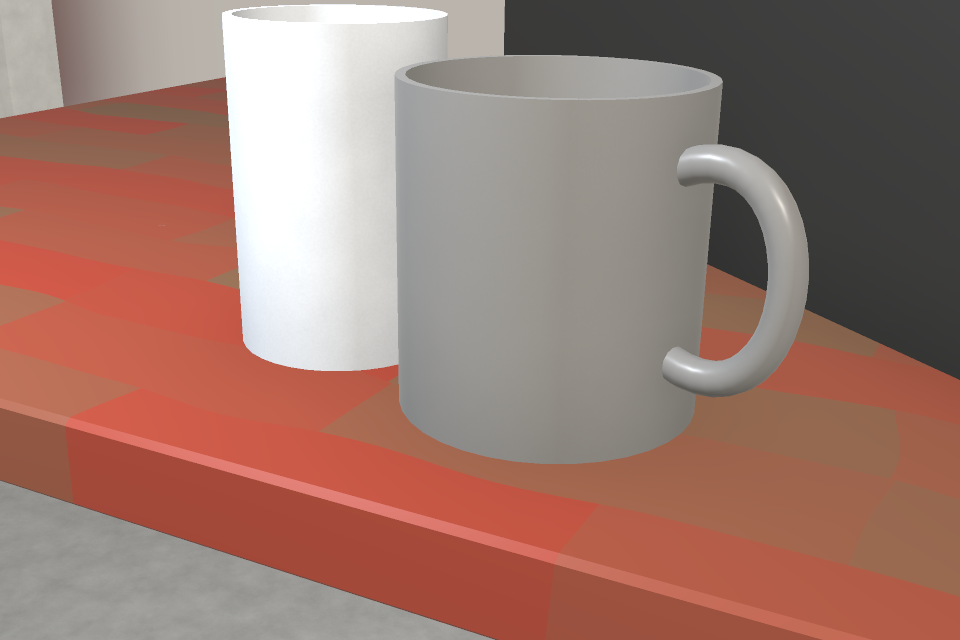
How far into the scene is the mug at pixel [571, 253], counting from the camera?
Approx. 28 cm
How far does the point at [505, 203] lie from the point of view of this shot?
Approx. 28 cm
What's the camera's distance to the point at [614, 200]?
Approx. 28 cm
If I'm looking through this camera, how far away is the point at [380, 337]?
Approx. 36 cm
